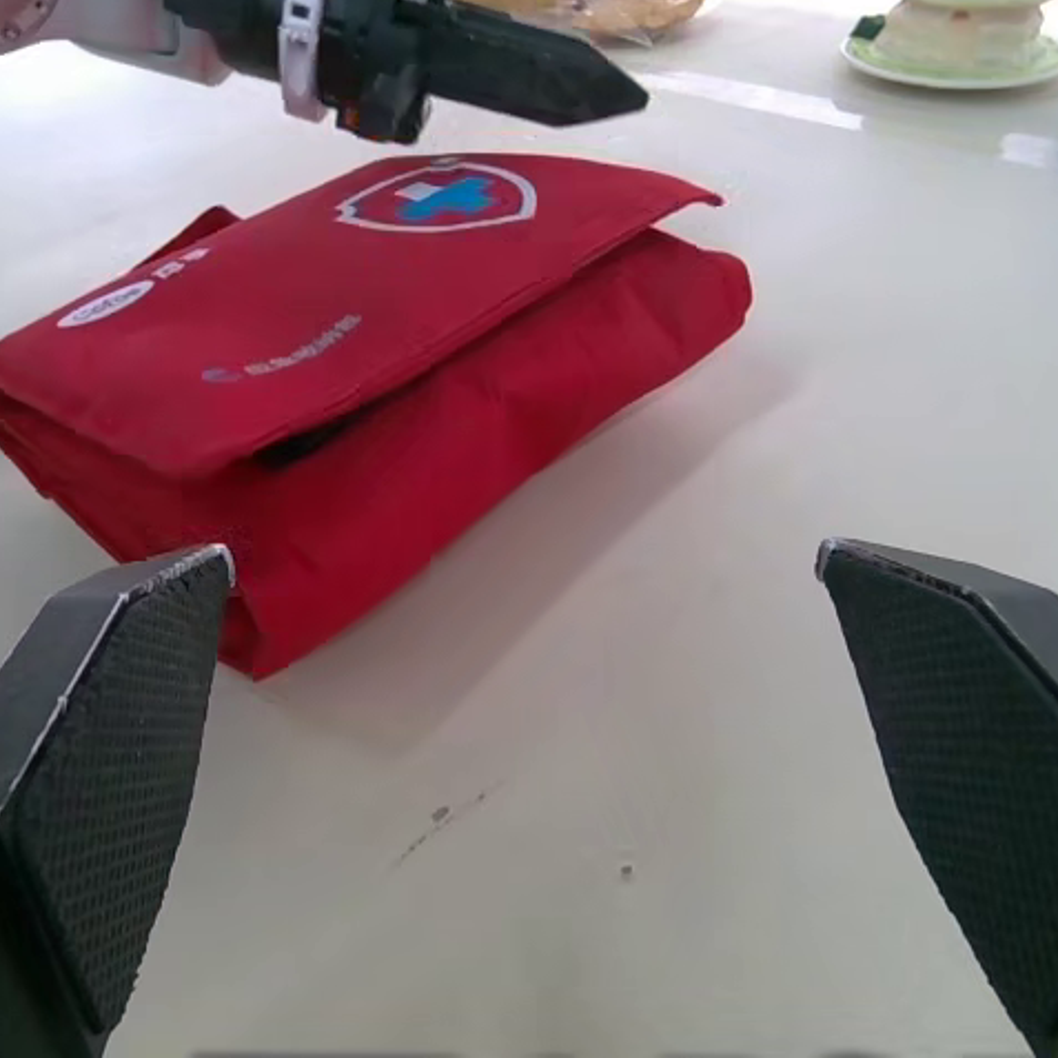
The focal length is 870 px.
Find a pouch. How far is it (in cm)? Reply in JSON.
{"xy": [367, 327], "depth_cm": 21.5}
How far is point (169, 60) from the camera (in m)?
0.289
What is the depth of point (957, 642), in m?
0.076
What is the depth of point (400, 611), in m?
0.220
